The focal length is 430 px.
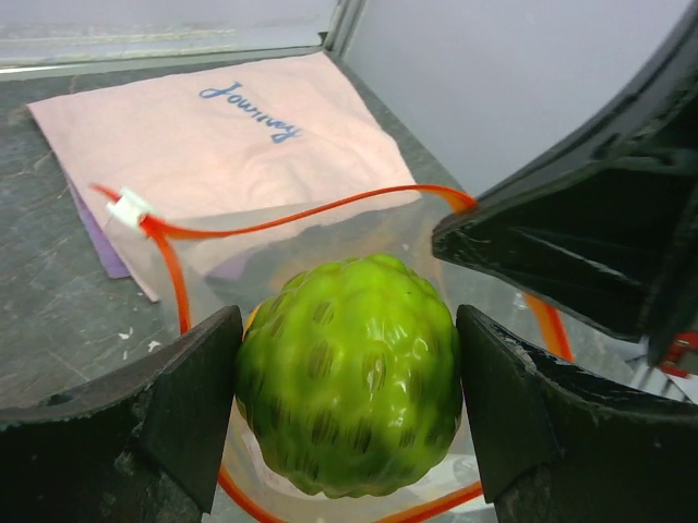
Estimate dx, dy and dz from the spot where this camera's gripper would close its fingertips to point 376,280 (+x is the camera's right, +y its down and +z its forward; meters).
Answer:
(0.008, -0.013, -0.026)

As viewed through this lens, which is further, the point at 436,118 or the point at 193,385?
the point at 436,118

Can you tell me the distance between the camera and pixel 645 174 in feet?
0.373

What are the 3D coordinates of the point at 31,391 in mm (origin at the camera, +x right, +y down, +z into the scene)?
(-242, 98, 313)

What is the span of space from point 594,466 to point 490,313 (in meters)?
0.498

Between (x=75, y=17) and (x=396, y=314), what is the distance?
1.982 ft

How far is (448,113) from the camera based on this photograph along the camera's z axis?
68.0cm

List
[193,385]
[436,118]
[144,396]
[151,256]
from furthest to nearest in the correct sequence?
[436,118], [151,256], [193,385], [144,396]

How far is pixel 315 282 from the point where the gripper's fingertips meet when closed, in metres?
0.028

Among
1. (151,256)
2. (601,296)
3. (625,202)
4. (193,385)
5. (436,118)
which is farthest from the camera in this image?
(436,118)

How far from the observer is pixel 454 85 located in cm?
65.6

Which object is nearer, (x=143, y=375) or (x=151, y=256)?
(x=143, y=375)

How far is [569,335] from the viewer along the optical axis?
0.574 meters

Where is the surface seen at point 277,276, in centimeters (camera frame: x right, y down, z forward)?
(-8.3, 1.6, 45.1)

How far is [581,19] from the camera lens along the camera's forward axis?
0.511 metres

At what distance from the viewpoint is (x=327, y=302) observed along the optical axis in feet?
0.389

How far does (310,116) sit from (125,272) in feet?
1.063

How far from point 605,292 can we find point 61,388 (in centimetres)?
36.8

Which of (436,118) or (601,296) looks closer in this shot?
(601,296)

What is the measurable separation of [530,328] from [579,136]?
46.5 centimetres

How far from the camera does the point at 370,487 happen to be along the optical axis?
111 millimetres

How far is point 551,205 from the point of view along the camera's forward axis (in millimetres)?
135

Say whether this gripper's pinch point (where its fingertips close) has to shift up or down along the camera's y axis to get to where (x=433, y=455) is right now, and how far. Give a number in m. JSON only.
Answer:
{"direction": "down", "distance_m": 0.035}

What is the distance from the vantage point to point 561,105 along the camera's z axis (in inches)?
22.06

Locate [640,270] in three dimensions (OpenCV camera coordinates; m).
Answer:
(0.088, 0.003, 0.130)

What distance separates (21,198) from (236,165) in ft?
0.678

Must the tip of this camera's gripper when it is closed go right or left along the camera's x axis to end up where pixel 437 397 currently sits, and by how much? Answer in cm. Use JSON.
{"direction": "right", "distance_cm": 2.5}
